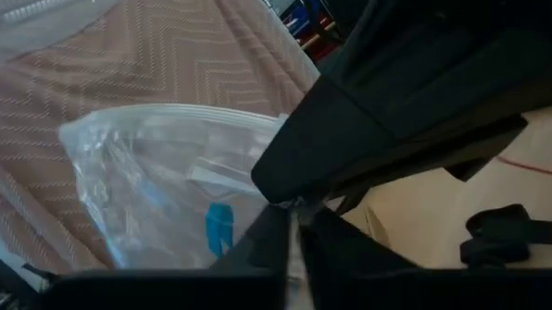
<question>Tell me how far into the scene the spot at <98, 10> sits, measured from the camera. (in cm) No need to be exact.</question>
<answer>The depth is 99 centimetres.</answer>
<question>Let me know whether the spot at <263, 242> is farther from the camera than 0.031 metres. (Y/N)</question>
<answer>Y</answer>
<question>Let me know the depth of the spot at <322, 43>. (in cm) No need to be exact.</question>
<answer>Approximately 395 centimetres.</answer>
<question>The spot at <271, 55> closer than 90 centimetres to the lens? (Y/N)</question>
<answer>N</answer>
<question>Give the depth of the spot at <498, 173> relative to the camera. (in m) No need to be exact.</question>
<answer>0.38 metres or so.</answer>
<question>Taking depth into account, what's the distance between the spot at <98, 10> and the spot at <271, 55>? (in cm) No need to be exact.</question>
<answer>Just about 65 centimetres.</answer>
